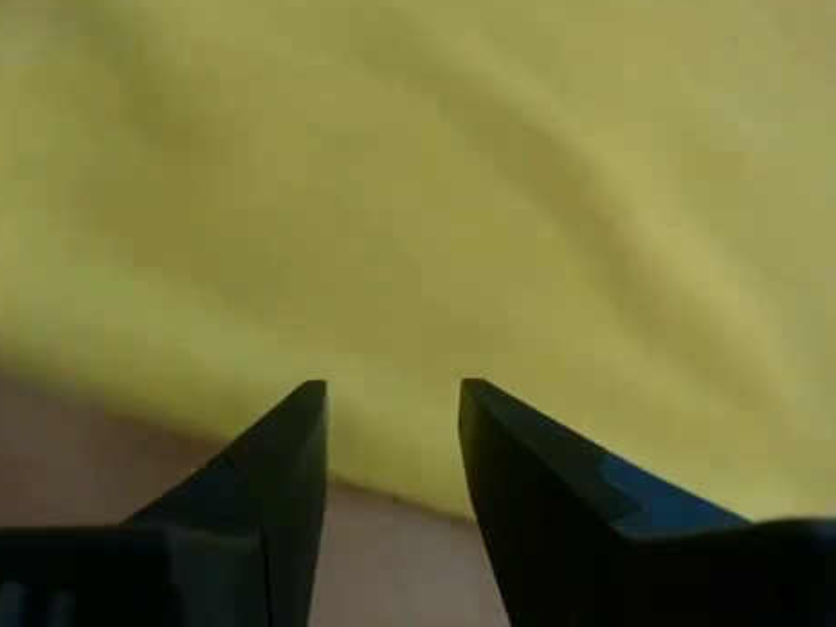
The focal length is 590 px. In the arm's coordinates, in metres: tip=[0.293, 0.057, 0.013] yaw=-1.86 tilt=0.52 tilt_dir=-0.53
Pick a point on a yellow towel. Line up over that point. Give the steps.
Yellow towel: pixel (200, 191)
Spot straight below the gripper: (375, 400)
Offset right in the picture ≈ -0.041 m
Offset up in the picture ≈ 0.047 m
Picture right, in the arm's axes = (cos(yaw), sin(yaw)) = (cos(-1.86), sin(-1.86)) = (-0.285, -0.958)
Picture up, in the arm's axes = (-sin(yaw), cos(yaw)) = (0.958, -0.285)
Move = offset right × picture right + offset up × picture up = -0.041 × (-0.285, -0.958) + 0.047 × (0.958, -0.285) = (0.057, 0.026) m
New position = tip + move = (0.293, 0.057) + (0.057, 0.026) = (0.350, 0.083) m
Length of the move = √(0.057² + 0.026²) = 0.063 m
Already lined up (within 0.02 m)? 0.063 ≥ 0.02, so no
